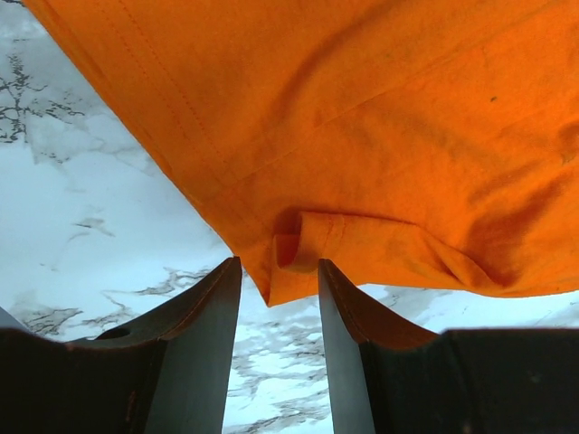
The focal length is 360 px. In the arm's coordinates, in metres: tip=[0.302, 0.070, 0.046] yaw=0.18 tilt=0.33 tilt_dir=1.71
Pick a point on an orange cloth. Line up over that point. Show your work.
Orange cloth: at (393, 139)
Spot straight below the gripper: (277, 238)
Gap right in the picture ≈ 0.050 m
Gap up in the picture ≈ 0.046 m
Picture right, in the arm's axes = (cos(yaw), sin(yaw)) = (cos(0.18), sin(0.18)) = (0.984, 0.179)
Picture up, in the arm's axes = (-sin(yaw), cos(yaw)) = (-0.179, 0.984)
Move = gap right * picture right + gap up * picture up = 0.050 * (0.984, 0.179) + 0.046 * (-0.179, 0.984) = (0.041, 0.054) m
New position = tip + move = (0.302, 0.070) + (0.041, 0.054) = (0.343, 0.124) m
Length of the move = sqrt(0.041^2 + 0.054^2) = 0.068 m
Lined up before moving (within 0.02 m)? 0.068 >= 0.02, so no
